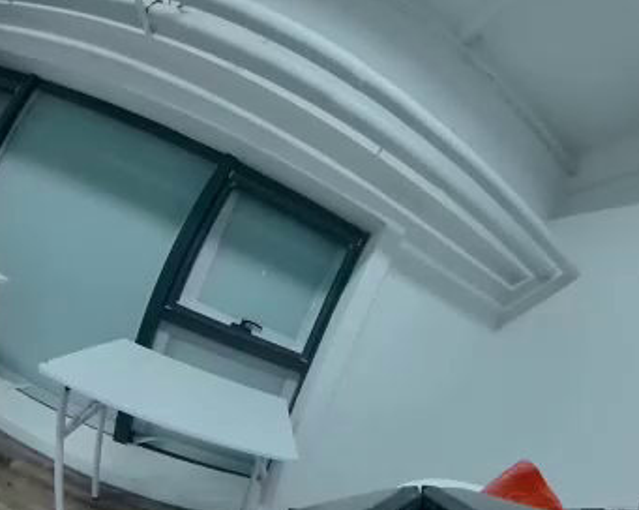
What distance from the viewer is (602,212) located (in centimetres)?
124.0

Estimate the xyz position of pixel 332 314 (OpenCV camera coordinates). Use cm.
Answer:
(6.8, 33.6, 164.4)

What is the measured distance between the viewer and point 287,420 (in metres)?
1.002

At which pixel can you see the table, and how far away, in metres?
(169,392), 0.862 metres

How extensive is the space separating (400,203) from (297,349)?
103.5cm

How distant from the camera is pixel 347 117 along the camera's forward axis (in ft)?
4.221

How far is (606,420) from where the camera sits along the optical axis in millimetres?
627

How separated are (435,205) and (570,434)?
1393mm

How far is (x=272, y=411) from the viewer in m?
1.058

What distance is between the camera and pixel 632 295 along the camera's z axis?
0.818 meters

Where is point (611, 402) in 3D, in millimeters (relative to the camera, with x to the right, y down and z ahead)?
(1202, 547, 651)

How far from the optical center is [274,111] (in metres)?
1.488

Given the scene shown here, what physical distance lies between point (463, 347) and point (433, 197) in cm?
93.4

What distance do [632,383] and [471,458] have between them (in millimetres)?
964

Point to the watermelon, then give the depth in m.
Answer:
(525, 484), 0.088 m

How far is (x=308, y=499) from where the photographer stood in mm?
1223

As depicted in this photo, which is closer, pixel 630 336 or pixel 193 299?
pixel 630 336

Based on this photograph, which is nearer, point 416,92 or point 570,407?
point 570,407

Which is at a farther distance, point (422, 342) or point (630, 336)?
point (422, 342)
